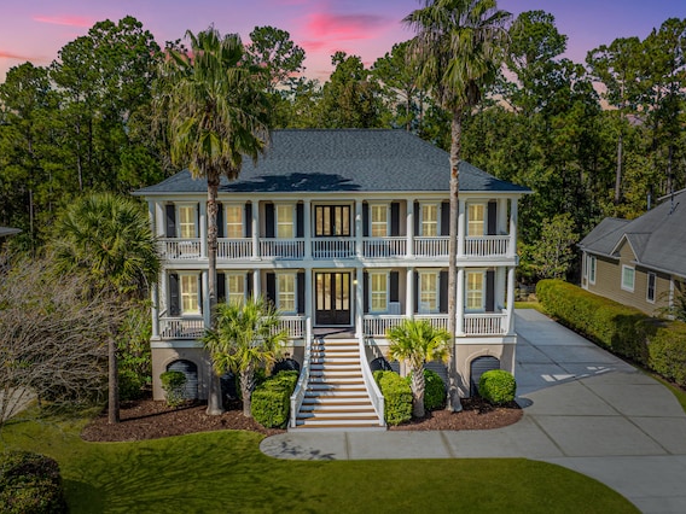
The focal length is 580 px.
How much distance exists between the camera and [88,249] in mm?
18166

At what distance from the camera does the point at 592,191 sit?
49.1 metres

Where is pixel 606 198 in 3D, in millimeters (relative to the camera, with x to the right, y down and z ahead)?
(22006, -4887, 48999)

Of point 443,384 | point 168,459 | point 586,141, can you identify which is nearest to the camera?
point 168,459

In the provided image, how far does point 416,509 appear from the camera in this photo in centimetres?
1450

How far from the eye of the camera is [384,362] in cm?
2281

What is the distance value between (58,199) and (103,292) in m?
27.1

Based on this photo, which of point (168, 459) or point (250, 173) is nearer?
point (168, 459)

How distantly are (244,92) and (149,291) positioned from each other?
7966mm

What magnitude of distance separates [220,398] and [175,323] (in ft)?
11.6

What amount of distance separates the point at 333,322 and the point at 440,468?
957 centimetres

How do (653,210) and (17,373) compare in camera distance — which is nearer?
(17,373)

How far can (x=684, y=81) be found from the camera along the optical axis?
153 feet

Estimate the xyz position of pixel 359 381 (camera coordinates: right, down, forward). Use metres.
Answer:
(0.59, 4.55, 21.23)

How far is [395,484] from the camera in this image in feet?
51.4

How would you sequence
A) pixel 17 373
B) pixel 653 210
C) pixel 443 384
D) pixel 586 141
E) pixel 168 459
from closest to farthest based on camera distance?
pixel 17 373
pixel 168 459
pixel 443 384
pixel 653 210
pixel 586 141

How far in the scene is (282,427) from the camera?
19.2 meters

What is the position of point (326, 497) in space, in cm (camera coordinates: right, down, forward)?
(-42, 619, 1497)

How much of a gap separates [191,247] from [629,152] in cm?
3983

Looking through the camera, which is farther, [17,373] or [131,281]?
[131,281]

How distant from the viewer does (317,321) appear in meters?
25.1

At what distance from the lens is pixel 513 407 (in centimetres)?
2117

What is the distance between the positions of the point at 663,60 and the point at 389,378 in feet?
127
